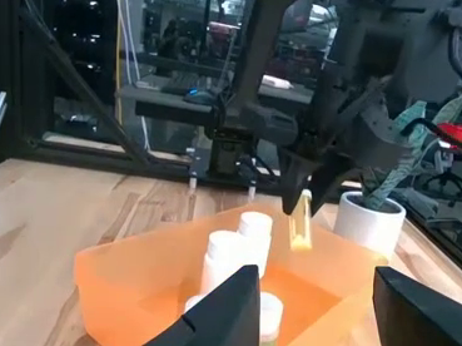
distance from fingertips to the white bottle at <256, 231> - 28.5 cm
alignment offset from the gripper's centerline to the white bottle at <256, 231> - left 3.7 cm; down 10.0 cm
